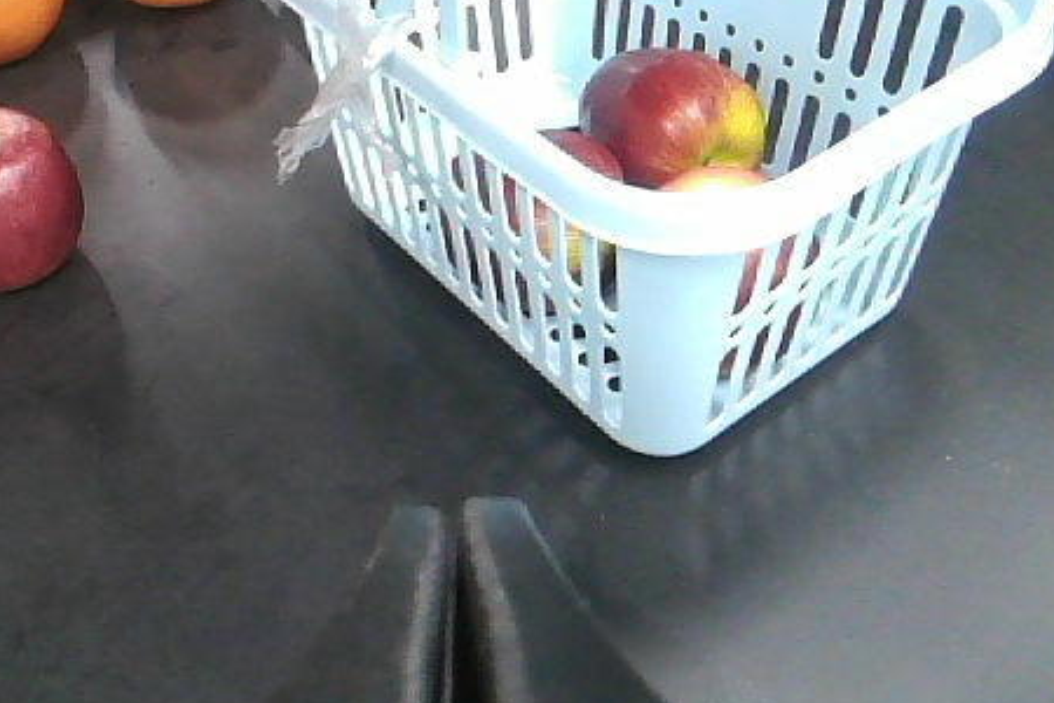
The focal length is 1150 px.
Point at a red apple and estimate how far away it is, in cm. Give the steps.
Pixel: (661, 106)
Edge pixels: (582, 117), (764, 117)
Size in pixels = 764 - 582 = 182 px
Actual size: about 7.8 cm
Depth = focal length * actual size / size in pixels = 1150 * 7.8 / 182 = 49.3 cm
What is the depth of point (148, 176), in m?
0.60
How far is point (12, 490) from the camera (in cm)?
46.0
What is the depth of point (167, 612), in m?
0.42
